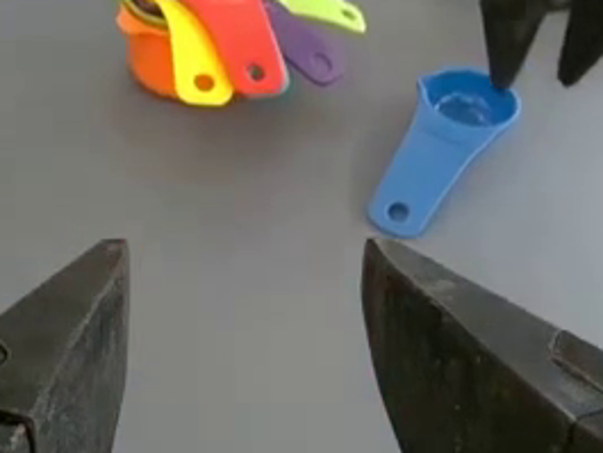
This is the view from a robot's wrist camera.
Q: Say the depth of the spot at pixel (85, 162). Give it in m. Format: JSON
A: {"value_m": 0.389}
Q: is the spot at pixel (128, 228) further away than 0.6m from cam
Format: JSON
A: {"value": false}
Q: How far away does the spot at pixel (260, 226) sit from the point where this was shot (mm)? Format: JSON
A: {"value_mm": 373}
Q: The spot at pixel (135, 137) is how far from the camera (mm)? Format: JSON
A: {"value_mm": 407}
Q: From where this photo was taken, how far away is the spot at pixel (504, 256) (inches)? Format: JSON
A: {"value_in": 14.9}
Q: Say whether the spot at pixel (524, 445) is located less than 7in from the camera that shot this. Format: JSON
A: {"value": true}
